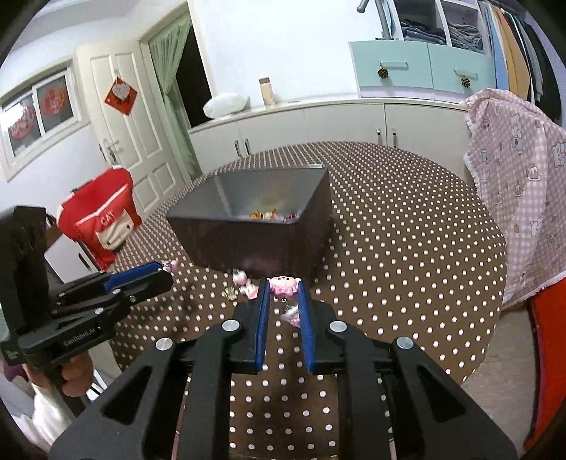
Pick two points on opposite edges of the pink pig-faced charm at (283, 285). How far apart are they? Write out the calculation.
Real size: about 1.2 cm
Edge pixels: (282, 298), (284, 276)
Size in pixels = sqrt((284 - 282)^2 + (298 - 276)^2) = 22 px
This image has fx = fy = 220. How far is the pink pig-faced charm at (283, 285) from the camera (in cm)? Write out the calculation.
Depth = focal length * real size / size in pixels = 220 * 1.2 / 22 = 12.0 cm
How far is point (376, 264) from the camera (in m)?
0.175
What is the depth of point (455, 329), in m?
0.107
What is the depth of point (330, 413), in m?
0.092
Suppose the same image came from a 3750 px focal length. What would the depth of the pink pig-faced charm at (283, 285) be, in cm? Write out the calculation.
Depth = focal length * real size / size in pixels = 3750 * 1.2 / 22 = 204.5 cm
